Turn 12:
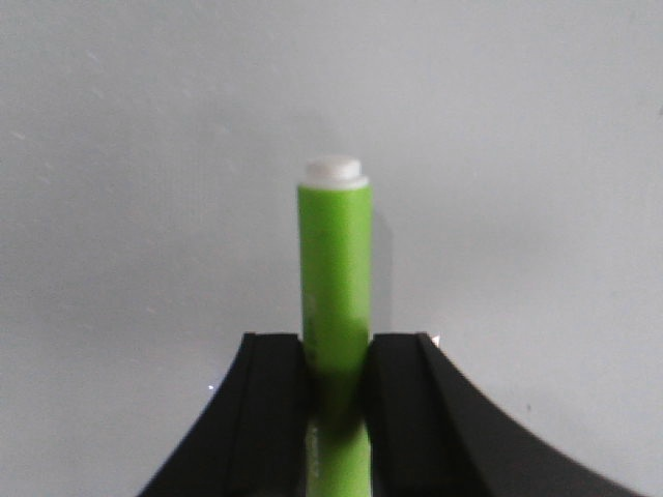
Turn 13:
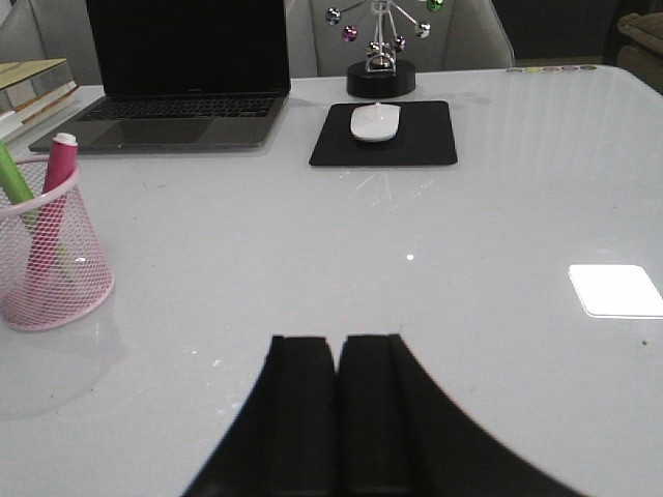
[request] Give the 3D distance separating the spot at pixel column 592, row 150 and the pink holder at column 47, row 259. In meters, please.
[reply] Approximately 0.535m.
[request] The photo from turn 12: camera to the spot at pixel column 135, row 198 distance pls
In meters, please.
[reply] Approximately 0.134m.
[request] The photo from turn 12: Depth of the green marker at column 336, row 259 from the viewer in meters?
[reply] Approximately 0.094m.
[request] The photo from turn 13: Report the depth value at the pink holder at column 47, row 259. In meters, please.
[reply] Approximately 0.352m.
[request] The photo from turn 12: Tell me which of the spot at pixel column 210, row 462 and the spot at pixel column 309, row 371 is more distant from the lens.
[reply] The spot at pixel column 309, row 371.
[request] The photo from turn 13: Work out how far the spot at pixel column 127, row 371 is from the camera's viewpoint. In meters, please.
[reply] Approximately 0.332m.
